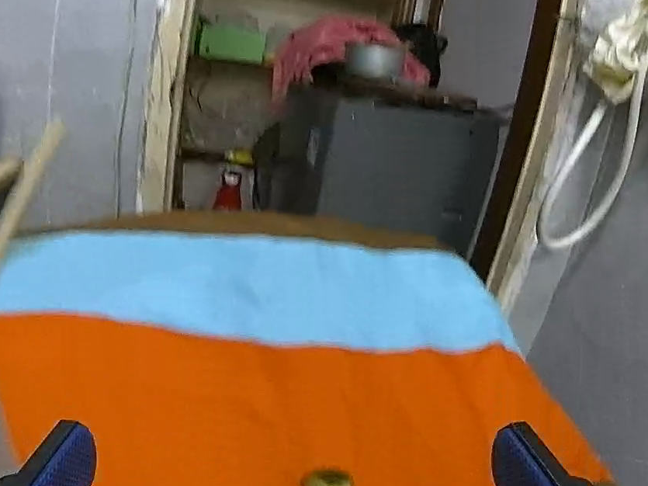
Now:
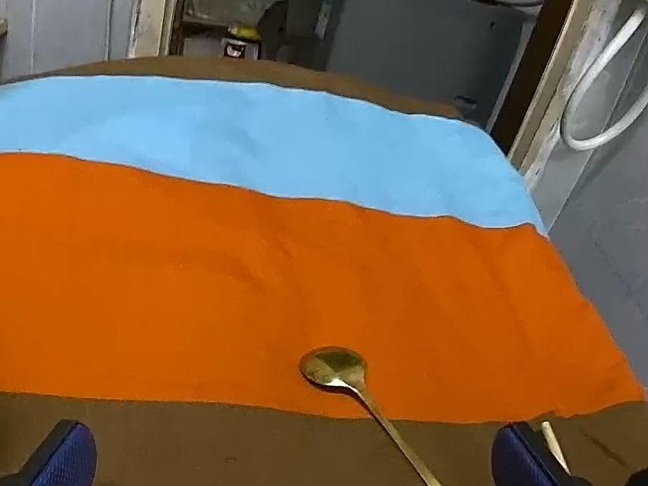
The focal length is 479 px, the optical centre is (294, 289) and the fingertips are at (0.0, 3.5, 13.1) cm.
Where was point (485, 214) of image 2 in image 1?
[458, 340]
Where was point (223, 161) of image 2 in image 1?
[231, 315]
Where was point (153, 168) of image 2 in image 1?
[174, 326]
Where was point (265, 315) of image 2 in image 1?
[270, 445]
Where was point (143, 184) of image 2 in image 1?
[167, 340]
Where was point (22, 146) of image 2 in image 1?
[62, 306]
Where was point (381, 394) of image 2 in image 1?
out of view
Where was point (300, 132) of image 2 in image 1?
[296, 282]
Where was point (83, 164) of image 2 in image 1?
[116, 324]
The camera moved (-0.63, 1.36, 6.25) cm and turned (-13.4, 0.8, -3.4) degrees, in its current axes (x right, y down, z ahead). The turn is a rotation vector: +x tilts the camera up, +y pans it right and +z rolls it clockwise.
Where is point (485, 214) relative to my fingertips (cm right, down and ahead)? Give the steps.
Match in image 1: (458, 340)
Lens distortion: too large to triangulate
Estimated depth ≈ 33.2 cm
Right of the camera ≈ 14.1 cm
Down from the camera ≈ -5.6 cm
Offset = (right, down, depth) − fingertips = (14.1, -5.6, 33.2) − (0.0, 3.5, 13.1) = (14.1, -9.1, 20.1) cm
Between the fingers? no
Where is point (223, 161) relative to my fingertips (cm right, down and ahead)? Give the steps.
Match in image 1: (231, 315)
Lens distortion: too large to triangulate
Estimated depth ≈ 29.6 cm
Right of the camera ≈ -4.6 cm
Down from the camera ≈ -8.2 cm
Offset = (right, down, depth) − fingertips = (-4.6, -8.2, 29.6) − (0.0, 3.5, 13.1) = (-4.6, -11.7, 16.5) cm
Between the fingers? no
